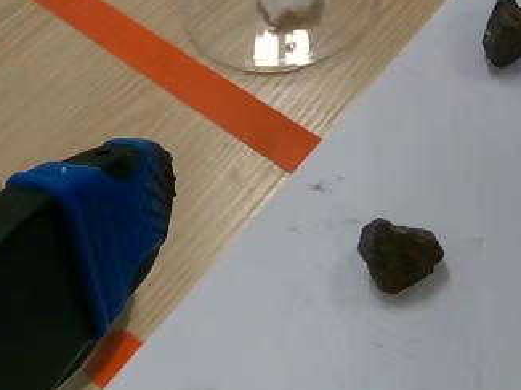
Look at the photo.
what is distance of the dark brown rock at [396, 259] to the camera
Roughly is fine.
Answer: Around 208 millimetres
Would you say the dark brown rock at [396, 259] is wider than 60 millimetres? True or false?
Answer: False
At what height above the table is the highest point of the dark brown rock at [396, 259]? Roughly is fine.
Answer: Around 21 millimetres
